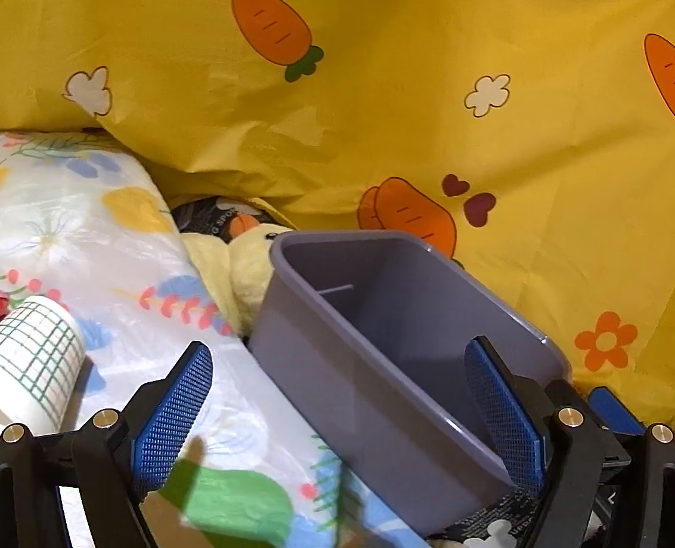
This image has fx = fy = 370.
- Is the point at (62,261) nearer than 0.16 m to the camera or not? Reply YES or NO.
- NO
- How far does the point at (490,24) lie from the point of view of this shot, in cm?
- Roughly 37.5 cm.
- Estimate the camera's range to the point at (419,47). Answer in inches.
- I'd say 17.4 in.
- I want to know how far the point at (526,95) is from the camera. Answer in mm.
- 365 mm or so.
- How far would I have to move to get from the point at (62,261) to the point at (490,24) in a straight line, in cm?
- 55.7 cm
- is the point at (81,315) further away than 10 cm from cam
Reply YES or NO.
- YES
